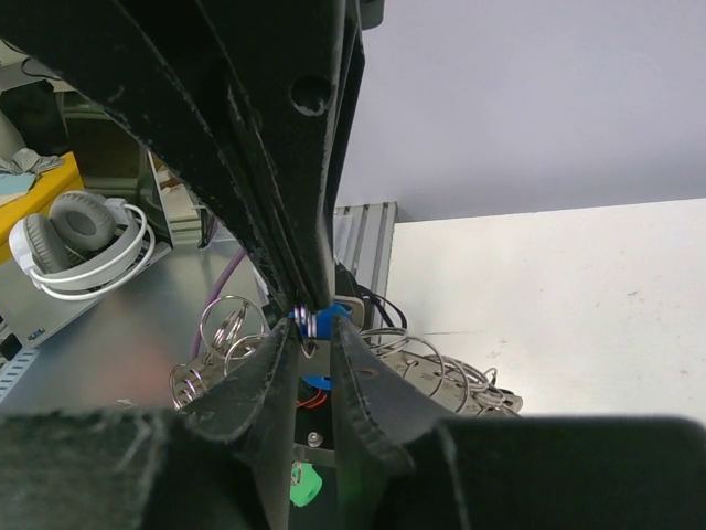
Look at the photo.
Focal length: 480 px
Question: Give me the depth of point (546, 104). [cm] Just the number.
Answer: 61.9

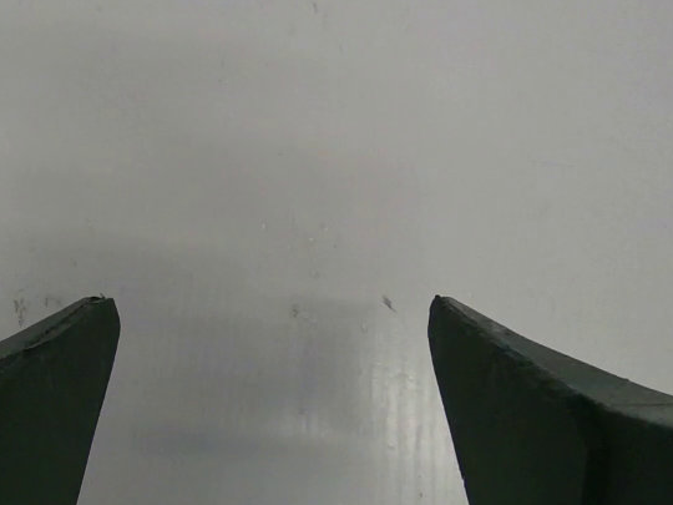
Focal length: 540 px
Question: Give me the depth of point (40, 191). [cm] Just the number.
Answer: 20.8

